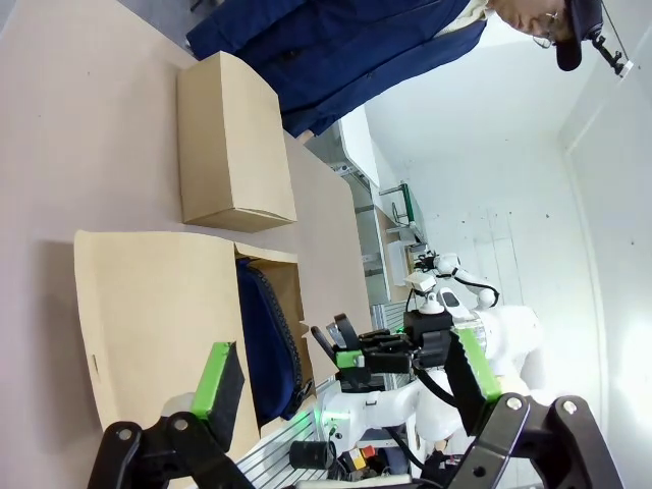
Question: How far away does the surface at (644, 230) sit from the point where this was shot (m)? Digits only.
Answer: 2.013

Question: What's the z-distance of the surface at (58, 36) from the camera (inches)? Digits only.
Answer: 11.4

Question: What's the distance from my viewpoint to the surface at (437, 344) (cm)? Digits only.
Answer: 52.4

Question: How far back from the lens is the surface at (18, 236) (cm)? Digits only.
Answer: 25.0

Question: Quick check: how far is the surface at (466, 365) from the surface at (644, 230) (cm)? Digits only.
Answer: 300.8

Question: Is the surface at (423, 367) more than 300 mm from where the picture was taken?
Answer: yes

